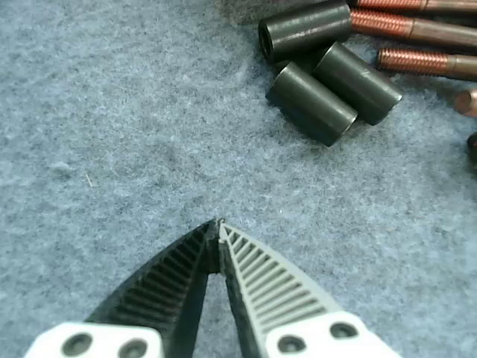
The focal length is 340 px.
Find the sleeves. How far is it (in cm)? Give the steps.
Pixel: (328, 83)
Edge pixels: (324, 53), (388, 111)
Size in the image = √((388 - 324)² + (111 - 53)²) = 86 px
True size ≈ 3.4 cm
Distance = focal length × true size / size in the image = 340 × 3.4 / 86 = 13.4 cm
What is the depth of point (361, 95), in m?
0.13
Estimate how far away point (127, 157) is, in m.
0.14
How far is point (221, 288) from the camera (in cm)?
13.5
